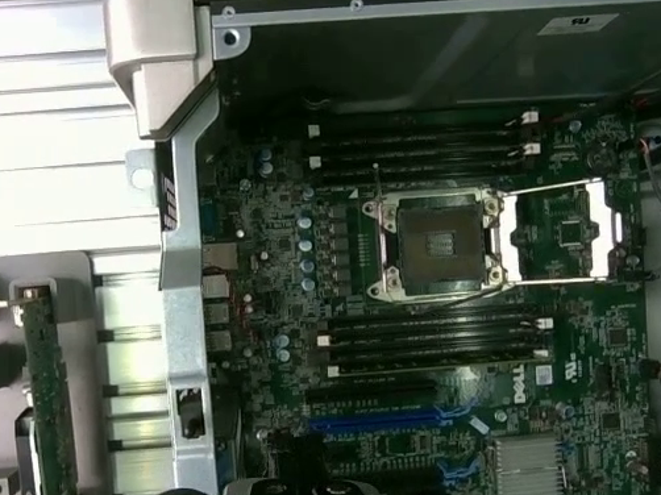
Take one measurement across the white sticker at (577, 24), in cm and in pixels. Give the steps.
Physical span ~ 3.1 cm
Edge pixels: (544, 27), (608, 22)
Span in the image = sqrt((608 - 544)**2 + (27 - 22)**2) = 64 px
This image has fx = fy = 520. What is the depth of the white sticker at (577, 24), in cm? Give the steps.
Distance from the camera = focal length * physical span / span in the image = 520 * 3.1 / 64 = 25.2 cm
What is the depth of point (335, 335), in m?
0.349
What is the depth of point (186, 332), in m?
0.203
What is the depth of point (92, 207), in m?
0.369
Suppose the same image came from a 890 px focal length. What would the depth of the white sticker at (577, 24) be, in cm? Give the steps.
Distance from the camera = focal length * physical span / span in the image = 890 * 3.1 / 64 = 43.1 cm
